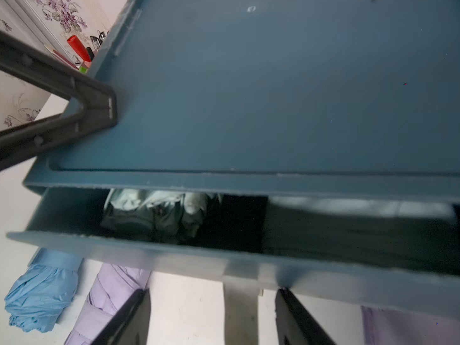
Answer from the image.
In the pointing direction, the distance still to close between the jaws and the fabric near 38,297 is 4.4 in.
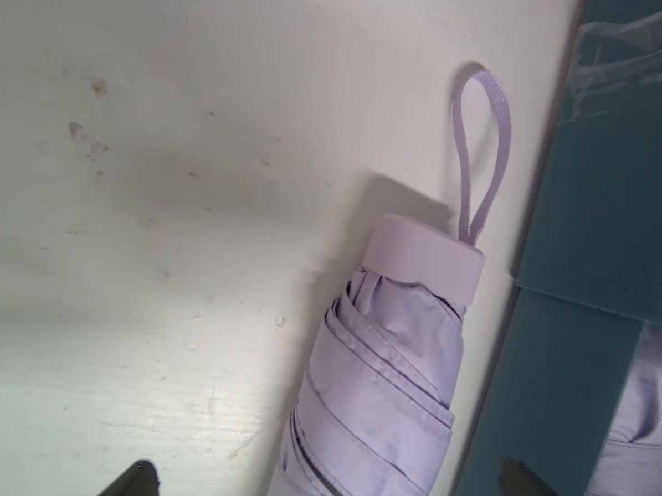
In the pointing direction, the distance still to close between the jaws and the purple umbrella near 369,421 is 1.5 in.
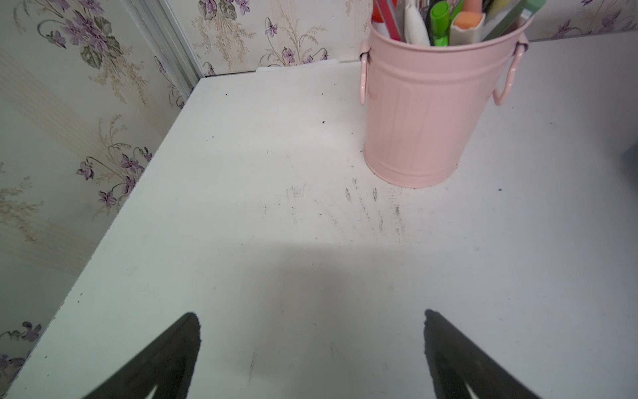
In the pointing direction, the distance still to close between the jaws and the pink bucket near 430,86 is 3.5 in.
